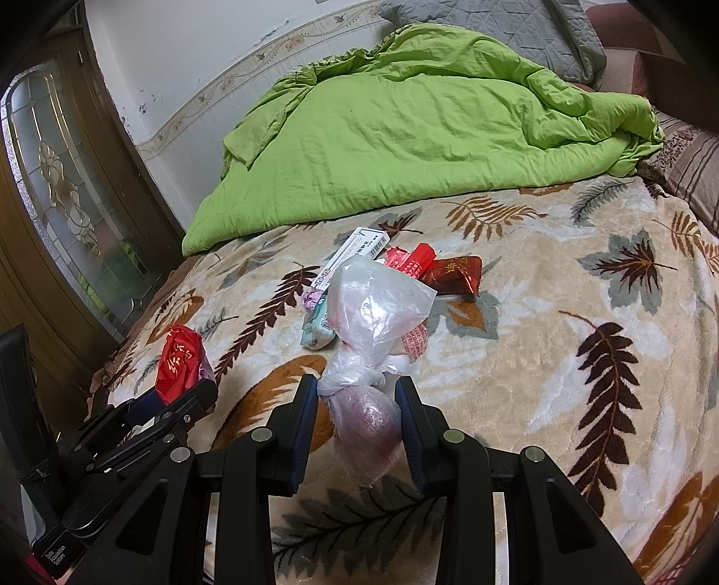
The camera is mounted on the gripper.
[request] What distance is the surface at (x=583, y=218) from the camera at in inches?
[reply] 10.8 inches
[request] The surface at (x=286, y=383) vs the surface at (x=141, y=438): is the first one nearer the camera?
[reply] no
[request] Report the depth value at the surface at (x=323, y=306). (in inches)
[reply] 10.1 inches
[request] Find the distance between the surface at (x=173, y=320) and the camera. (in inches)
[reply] 18.0 inches
